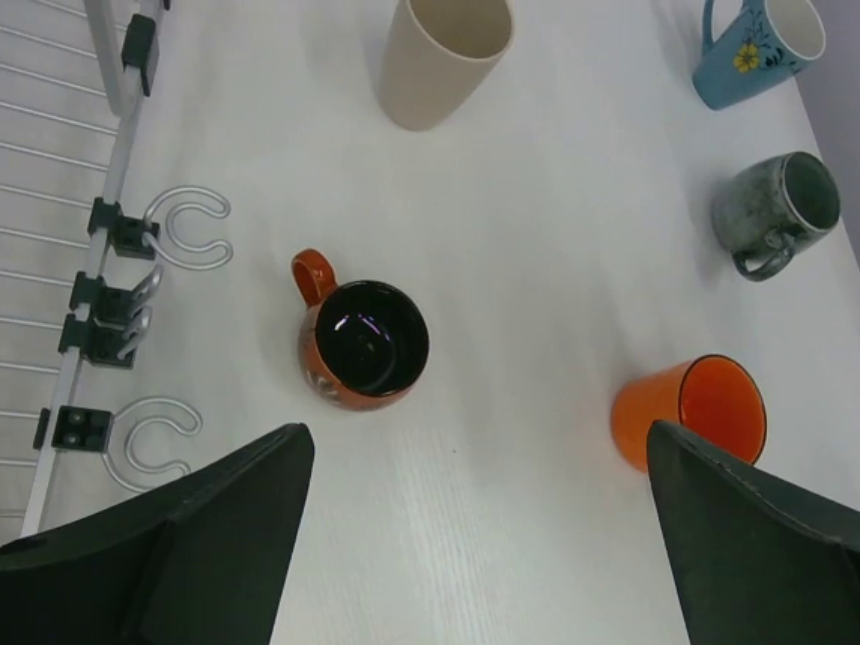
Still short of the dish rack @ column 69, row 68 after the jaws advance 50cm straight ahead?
nope

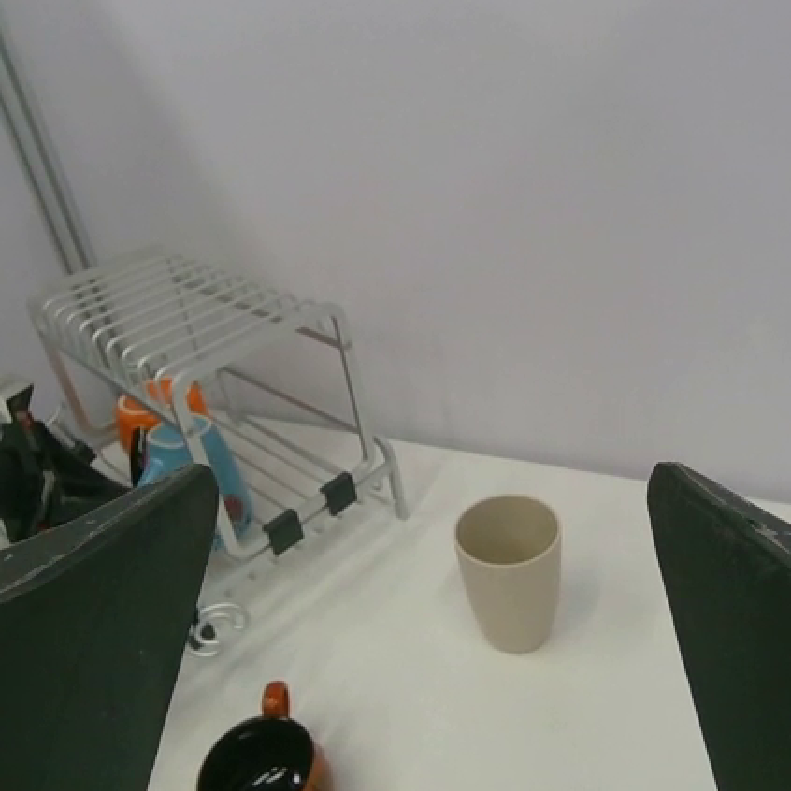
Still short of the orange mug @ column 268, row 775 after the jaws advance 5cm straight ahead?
nope

